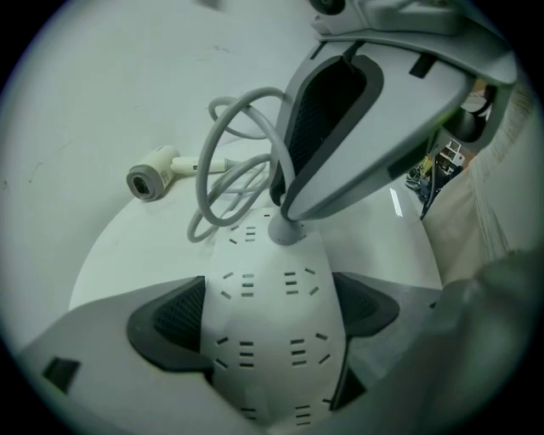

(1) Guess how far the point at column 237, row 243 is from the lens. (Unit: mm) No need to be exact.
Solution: The distance between the camera and the point at column 237, row 243 comes out to 105 mm.
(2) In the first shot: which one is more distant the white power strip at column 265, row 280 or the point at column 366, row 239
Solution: Of the white power strip at column 265, row 280 and the point at column 366, row 239, the one with the larger depth is the point at column 366, row 239.
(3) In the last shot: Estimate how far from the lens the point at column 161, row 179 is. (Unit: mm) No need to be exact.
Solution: The z-distance from the camera to the point at column 161, row 179 is 179 mm.
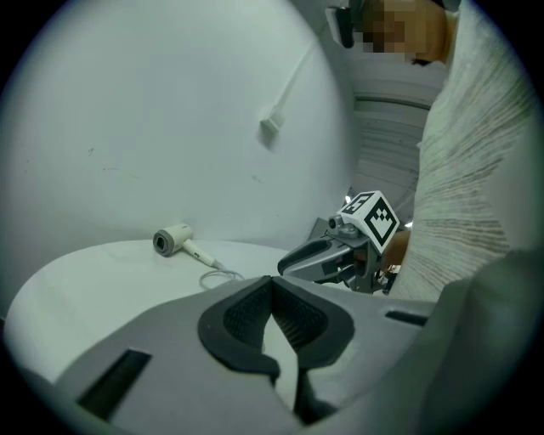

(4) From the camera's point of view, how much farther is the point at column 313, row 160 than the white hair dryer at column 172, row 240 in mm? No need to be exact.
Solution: The extra depth of the point at column 313, row 160 over the white hair dryer at column 172, row 240 is 482 mm.
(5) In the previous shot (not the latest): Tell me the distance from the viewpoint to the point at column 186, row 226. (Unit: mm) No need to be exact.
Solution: The distance between the camera and the point at column 186, row 226 comes out to 153 mm.
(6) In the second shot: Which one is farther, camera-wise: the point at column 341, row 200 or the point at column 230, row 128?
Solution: For the point at column 341, row 200 versus the point at column 230, row 128, the deeper object is the point at column 341, row 200.
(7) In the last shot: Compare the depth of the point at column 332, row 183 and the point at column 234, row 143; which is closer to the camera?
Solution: Comparing the point at column 332, row 183 and the point at column 234, row 143, the smaller distance from the camera belongs to the point at column 234, row 143.
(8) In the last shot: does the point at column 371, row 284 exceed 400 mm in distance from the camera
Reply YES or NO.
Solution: NO
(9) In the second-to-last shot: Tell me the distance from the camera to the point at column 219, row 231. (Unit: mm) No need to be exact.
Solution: Looking through the camera, the point at column 219, row 231 is about 112 mm away.
